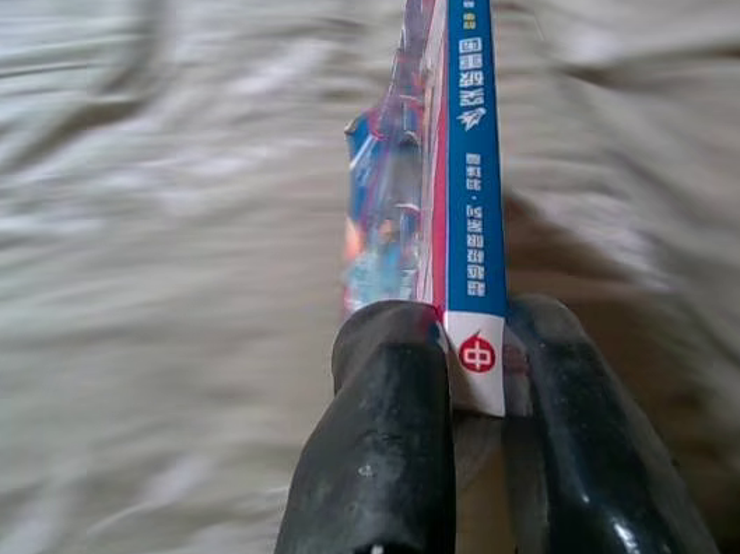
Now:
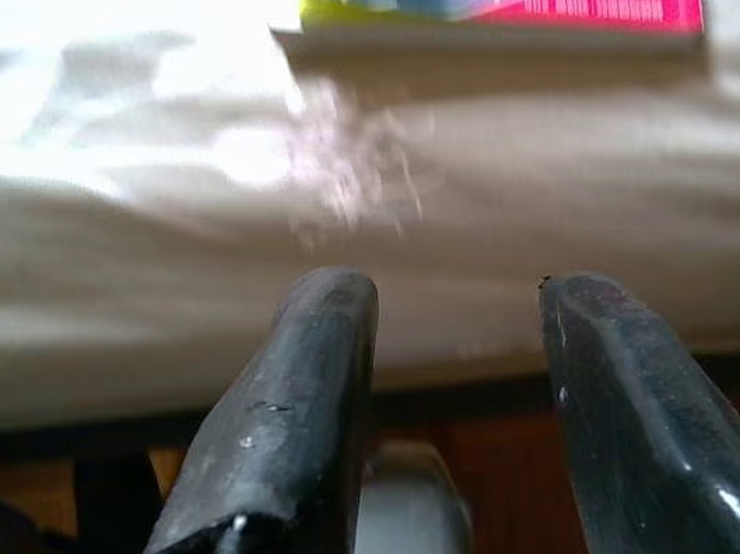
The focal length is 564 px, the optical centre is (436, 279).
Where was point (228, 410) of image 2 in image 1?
on the gripper
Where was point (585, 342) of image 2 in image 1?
on the gripper
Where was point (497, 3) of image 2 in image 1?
hidden
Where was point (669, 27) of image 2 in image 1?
hidden
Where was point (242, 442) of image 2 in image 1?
on the gripper
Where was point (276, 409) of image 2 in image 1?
on the gripper
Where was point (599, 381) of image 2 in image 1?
on the gripper
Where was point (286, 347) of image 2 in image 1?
on the gripper
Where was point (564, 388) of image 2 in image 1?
on the gripper
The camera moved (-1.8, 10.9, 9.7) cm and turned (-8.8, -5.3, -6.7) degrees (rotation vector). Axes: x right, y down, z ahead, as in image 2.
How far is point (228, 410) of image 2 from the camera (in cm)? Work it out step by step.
Same point in image 1: it moves with the camera, so can't triangulate
Depth by eye ≈ 6.0 cm
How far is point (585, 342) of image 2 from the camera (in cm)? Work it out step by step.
Same point in image 1: it moves with the camera, so can't triangulate
Depth by eye ≈ 7.6 cm
